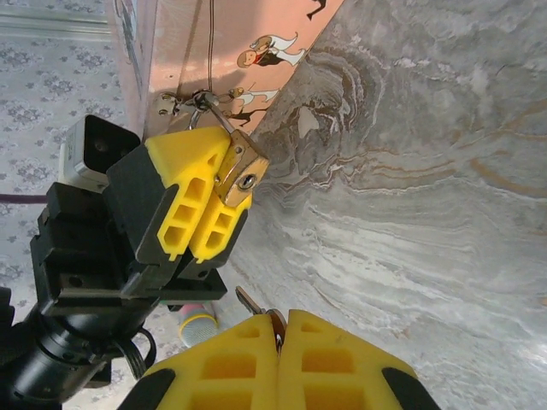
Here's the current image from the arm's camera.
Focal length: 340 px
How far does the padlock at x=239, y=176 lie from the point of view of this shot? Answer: Maybe 14.8 centimeters.
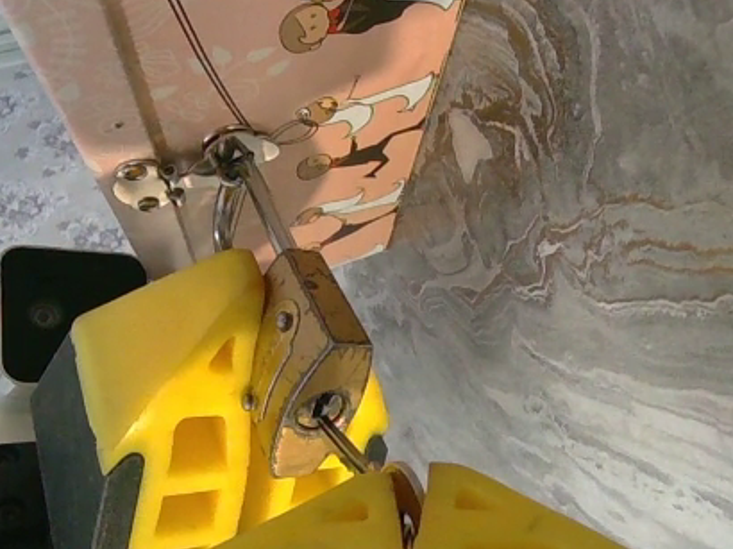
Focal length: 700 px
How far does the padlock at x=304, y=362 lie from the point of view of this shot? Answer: Maybe 10.6 centimeters.
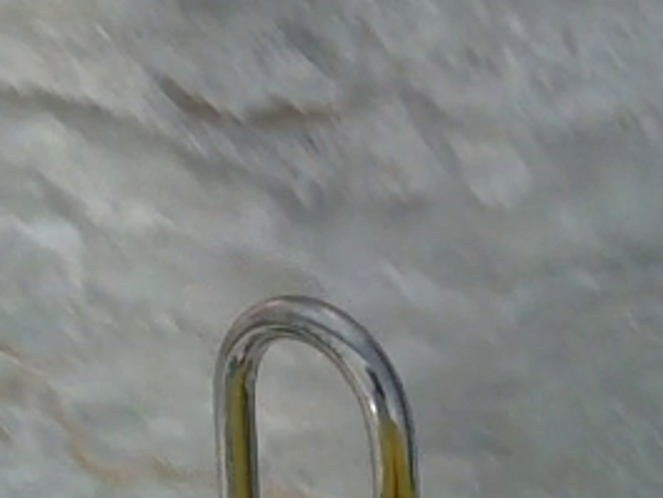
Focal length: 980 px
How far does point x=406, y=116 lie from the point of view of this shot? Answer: Maybe 18.5 centimeters.
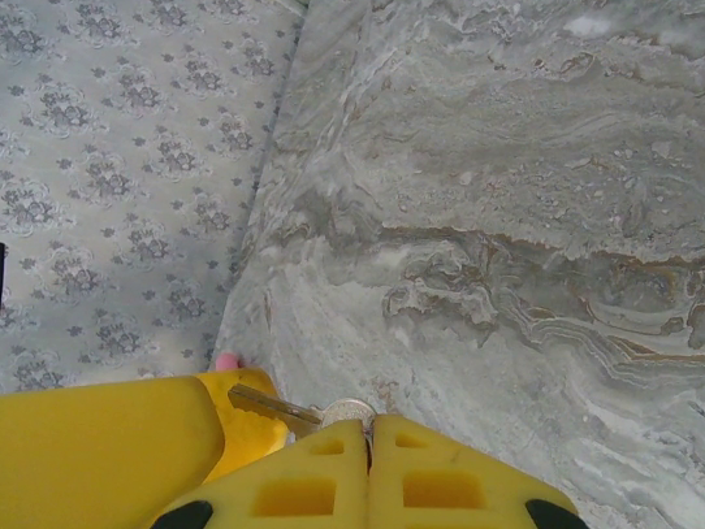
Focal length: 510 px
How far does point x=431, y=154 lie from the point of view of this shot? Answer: Maybe 37.4 centimeters.
